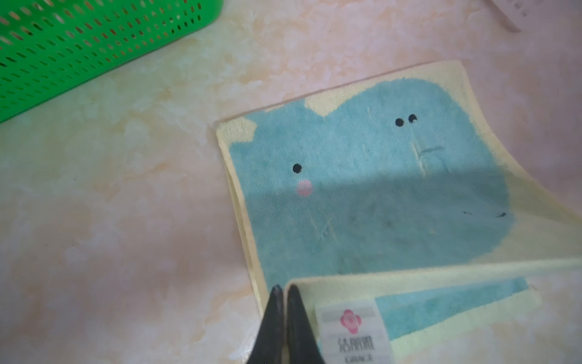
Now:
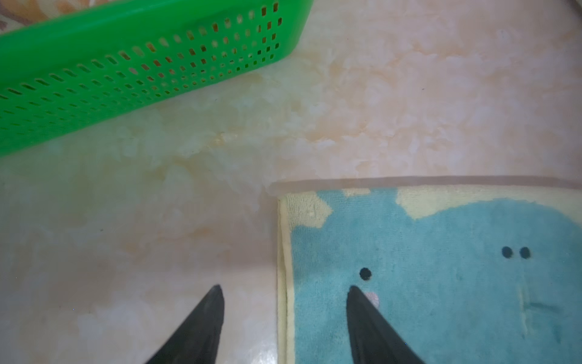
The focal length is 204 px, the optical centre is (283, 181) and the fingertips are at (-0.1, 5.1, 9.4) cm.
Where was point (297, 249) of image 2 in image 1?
[237, 162]
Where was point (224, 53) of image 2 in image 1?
[154, 13]
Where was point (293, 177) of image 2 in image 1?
[232, 113]
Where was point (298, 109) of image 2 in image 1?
[230, 60]
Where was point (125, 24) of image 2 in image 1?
out of view
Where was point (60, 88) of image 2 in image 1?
[11, 52]
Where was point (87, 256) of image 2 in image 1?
[66, 202]
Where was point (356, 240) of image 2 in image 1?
[283, 144]
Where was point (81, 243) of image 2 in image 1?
[59, 192]
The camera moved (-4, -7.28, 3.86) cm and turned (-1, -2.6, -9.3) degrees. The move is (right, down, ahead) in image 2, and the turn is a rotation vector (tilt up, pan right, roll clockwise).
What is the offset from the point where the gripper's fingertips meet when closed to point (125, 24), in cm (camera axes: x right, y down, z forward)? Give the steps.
Same point in image 1: out of view, so can't triangulate
Depth by eye: about 8.1 cm
Right of the camera: about -6.3 cm
Down from the camera: about -5.9 cm
Offset = (right, down, depth) - fingertips = (-6.3, -5.9, 8.1) - (-0.1, 5.1, 9.4) = (-6.2, -11.0, -1.3) cm
Between the fingers? no
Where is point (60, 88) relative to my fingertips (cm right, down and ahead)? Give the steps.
Same point in image 1: (11, 52)
Lens distortion: small
With the camera's turn undone = (11, 52) rotated by (1, 2.6, 9.3) degrees = (55, 14)
Shift in y = 14 - 88 = -74 px
Pixels from centre = 14 - 181 = -167 px
Depth = (focal length * move down - pixels from centre * move ahead) / shift = (204 * (-7.28) - (-167) * 3.86) / (-74) = (-1485.12 - (-644.62)) / (-74) = -840.5 / (-74) = 11.4 cm
Right of the camera: about -12.5 cm
Down from the camera: about -4.9 cm
Offset = (right, down, depth) - fingertips = (-12.5, -4.9, 11.4) - (-0.1, 5.1, 9.4) = (-12.4, -10.0, 2.0) cm
Between the fingers? no
